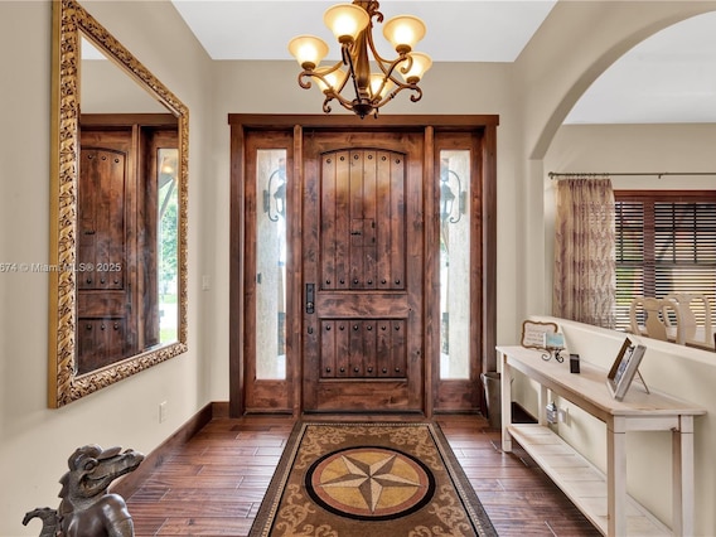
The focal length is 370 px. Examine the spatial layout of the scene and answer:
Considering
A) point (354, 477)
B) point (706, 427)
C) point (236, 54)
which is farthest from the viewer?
point (236, 54)

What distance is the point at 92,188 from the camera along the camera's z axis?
1.76 metres

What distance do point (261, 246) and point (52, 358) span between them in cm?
189

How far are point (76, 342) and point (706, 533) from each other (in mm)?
2724

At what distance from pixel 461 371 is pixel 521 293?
0.86 m

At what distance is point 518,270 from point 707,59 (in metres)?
2.25

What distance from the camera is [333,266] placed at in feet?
10.7

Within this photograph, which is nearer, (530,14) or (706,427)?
(706,427)

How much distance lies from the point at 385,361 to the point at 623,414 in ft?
6.64

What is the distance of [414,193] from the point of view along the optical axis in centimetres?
327

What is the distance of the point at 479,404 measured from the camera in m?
3.25

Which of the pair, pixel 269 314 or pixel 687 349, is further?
pixel 269 314

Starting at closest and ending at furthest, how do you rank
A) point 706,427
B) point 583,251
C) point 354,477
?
1. point 706,427
2. point 354,477
3. point 583,251

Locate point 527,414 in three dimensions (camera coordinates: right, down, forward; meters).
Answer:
(1.38, 1.18, 3.02)

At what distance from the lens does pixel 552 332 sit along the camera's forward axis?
259 cm

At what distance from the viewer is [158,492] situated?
7.02ft

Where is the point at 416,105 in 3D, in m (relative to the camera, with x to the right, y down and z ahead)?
(0.51, -1.41, 3.23)

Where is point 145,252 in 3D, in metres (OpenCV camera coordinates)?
(-1.25, -0.09, 2.22)

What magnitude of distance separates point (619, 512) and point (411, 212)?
238 cm

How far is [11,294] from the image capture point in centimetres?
139

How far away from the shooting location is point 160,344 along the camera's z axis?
2.43 metres

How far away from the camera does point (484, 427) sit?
298 centimetres
